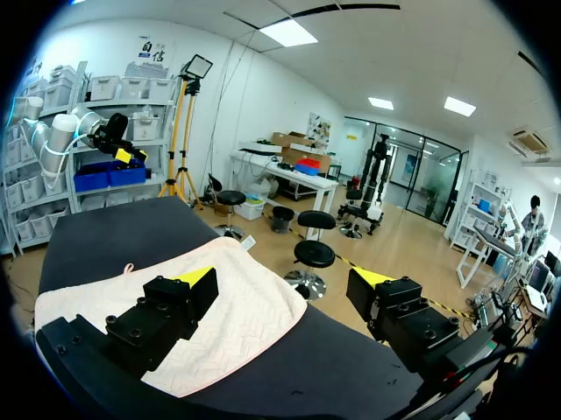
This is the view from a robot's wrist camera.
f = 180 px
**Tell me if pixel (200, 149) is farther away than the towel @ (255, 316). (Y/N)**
Y

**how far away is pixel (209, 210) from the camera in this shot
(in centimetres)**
223 centimetres

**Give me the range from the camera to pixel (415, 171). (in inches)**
134 inches

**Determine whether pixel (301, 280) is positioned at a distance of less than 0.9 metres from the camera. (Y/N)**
N

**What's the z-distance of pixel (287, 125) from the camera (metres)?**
3.14 metres

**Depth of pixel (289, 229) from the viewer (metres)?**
2.18 metres

